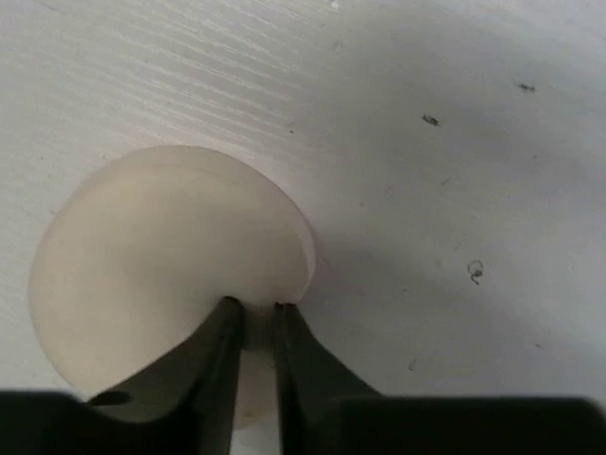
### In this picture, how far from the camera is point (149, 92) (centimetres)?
Roughly 12.8 centimeters from the viewpoint.

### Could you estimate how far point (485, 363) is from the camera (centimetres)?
14.9 centimeters.

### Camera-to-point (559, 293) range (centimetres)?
Point (559, 293) sits about 13.7 centimeters away.

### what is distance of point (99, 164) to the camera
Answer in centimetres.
The depth is 13.7 centimeters.

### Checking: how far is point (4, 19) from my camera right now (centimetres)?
Close to 12.5 centimeters.

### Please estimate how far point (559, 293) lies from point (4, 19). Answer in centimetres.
Looks like 16.4 centimeters.

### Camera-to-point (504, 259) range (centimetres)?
Roughly 13.5 centimeters from the viewpoint.

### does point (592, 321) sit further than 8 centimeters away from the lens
Yes.

